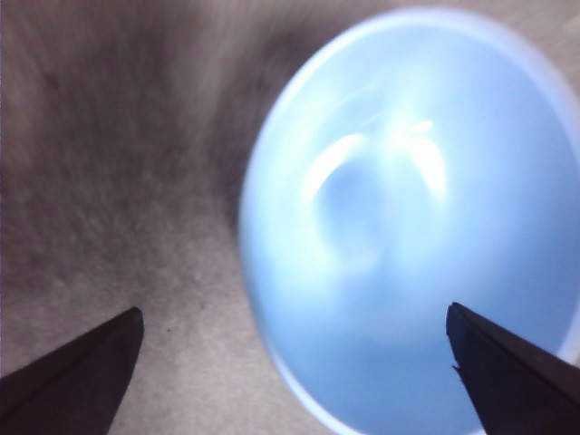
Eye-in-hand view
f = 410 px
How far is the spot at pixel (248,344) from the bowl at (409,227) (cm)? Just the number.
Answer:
8.6
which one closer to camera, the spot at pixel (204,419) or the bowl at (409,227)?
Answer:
spot at pixel (204,419)
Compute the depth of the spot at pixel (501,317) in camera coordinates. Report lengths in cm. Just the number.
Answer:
17.0
